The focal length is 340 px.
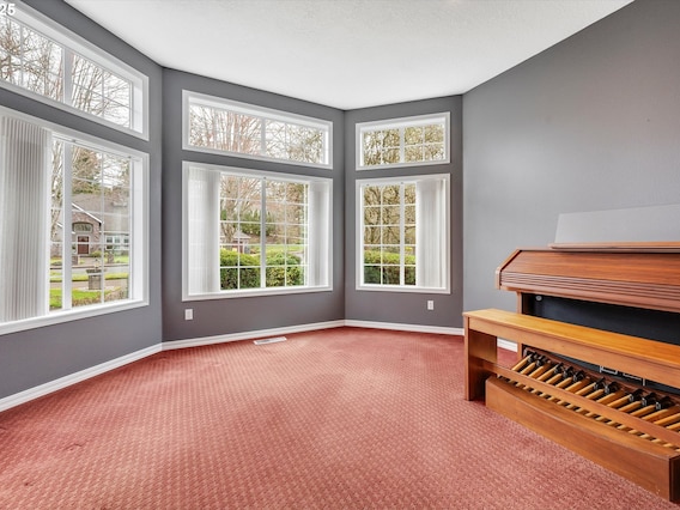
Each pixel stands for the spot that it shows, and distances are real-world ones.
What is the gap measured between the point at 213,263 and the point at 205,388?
166 centimetres

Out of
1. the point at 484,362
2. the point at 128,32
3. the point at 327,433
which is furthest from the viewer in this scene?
the point at 128,32

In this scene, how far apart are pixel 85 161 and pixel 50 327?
1463 mm

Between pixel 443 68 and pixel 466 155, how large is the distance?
3.56 ft

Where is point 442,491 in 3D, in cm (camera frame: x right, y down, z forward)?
(48, 110, 157)

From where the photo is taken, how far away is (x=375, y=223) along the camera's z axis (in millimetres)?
4795

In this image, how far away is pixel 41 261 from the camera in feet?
8.70

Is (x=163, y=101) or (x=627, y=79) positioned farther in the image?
(x=163, y=101)

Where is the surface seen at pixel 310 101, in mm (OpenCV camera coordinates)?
(-390, -2064, 4571)

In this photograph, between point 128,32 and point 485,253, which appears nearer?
point 128,32

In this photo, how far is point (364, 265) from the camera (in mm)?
4860

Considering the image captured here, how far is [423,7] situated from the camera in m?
2.72

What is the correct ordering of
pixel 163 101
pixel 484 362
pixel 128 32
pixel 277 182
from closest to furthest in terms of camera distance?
pixel 484 362 < pixel 128 32 < pixel 163 101 < pixel 277 182

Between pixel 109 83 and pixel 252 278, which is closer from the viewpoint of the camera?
pixel 109 83

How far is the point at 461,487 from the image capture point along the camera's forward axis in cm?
160

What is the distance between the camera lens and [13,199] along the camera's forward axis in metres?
2.47

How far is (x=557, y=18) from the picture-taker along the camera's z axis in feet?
9.28

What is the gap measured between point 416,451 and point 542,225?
259 cm

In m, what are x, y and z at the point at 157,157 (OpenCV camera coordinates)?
(-1.97, -1.05, 3.70)

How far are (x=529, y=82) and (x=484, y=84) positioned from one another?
63 cm

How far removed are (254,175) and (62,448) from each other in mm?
3188

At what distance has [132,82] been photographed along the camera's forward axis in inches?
138

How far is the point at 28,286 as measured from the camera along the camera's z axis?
2.57 meters
